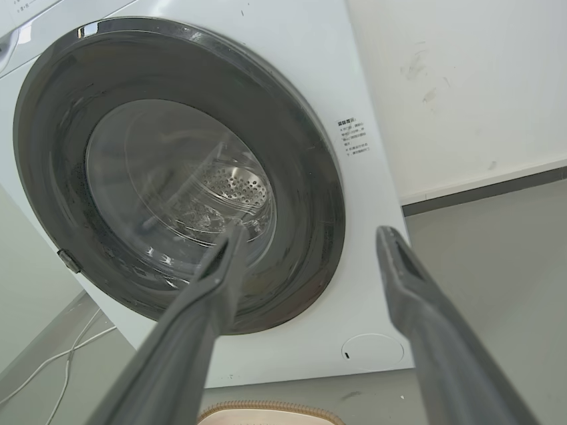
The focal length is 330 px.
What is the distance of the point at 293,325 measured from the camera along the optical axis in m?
0.61

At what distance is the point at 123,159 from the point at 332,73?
0.35 meters

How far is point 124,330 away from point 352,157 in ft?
1.99

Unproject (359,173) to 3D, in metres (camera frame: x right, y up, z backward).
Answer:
(0.099, 0.053, -0.431)

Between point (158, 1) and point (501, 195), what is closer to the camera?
point (158, 1)

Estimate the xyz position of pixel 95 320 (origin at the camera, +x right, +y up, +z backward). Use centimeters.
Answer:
(-75.1, -43.1, -134.2)

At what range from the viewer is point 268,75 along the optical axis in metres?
0.35

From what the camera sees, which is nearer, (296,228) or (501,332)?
(296,228)

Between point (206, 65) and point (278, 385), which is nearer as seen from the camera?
point (206, 65)

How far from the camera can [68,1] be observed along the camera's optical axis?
407 mm

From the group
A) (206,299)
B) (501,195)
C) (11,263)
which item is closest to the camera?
(206,299)

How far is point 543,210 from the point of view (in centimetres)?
87.8

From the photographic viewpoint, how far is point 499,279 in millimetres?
749

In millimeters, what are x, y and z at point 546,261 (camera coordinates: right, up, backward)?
(627, -116, -736)

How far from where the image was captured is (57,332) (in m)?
1.30

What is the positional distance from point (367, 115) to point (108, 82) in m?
0.31

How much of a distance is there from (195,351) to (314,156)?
0.33 meters

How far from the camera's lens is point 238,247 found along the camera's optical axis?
4.05 inches

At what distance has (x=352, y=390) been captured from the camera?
0.66m

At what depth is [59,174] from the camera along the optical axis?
1.663 ft

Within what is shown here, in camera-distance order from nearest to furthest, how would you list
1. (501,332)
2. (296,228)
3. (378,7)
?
(296,228) → (501,332) → (378,7)

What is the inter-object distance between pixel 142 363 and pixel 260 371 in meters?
0.71

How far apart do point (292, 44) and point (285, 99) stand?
0.07 metres
